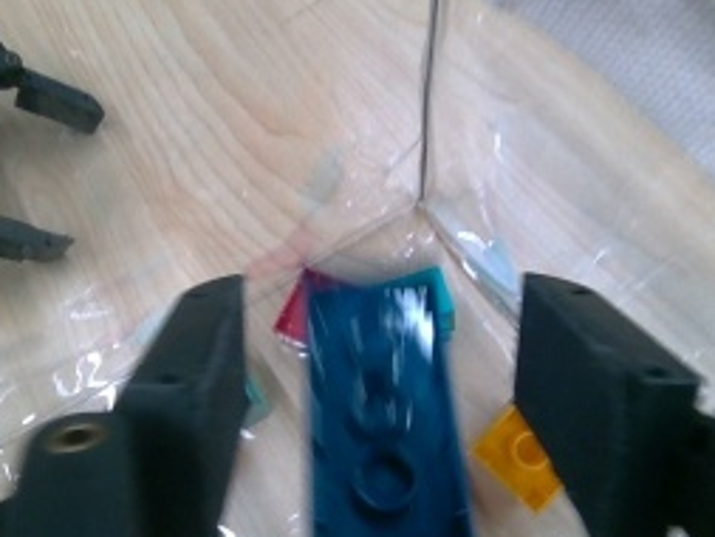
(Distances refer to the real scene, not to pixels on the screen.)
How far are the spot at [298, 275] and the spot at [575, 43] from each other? 17.0 cm
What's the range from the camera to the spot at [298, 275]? 28.0 cm
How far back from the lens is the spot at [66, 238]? 27.9 cm
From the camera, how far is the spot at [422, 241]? 28.3 cm
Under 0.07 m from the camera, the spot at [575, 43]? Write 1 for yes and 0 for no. 0
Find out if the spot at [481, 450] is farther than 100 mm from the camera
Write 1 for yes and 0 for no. 1
